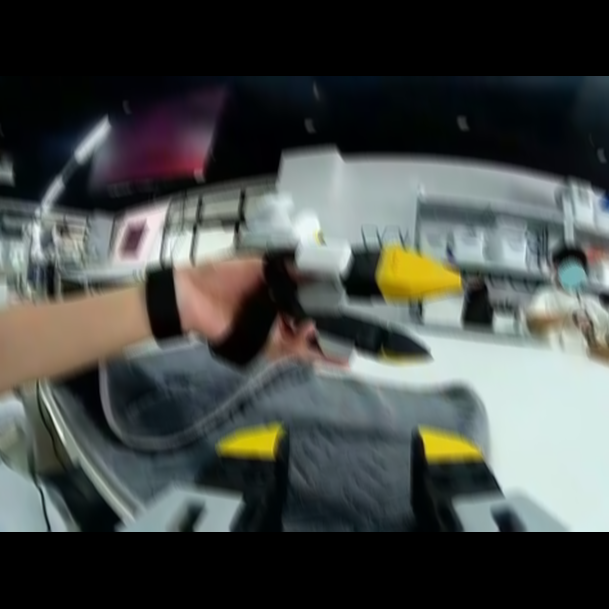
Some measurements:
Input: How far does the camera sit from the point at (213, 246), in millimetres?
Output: About 4314 mm.
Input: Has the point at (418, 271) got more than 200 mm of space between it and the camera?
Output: No.
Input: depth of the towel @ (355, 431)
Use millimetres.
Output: About 230 mm.
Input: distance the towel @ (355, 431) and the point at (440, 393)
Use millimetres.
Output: About 160 mm.
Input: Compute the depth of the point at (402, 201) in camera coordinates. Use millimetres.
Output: About 2712 mm.
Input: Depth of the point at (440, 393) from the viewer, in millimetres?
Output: About 317 mm.
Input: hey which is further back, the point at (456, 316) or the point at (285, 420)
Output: The point at (456, 316).
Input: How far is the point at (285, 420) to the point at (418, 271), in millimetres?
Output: About 186 mm.
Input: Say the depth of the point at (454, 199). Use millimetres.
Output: About 1983 mm.
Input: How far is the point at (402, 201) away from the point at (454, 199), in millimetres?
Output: About 792 mm.
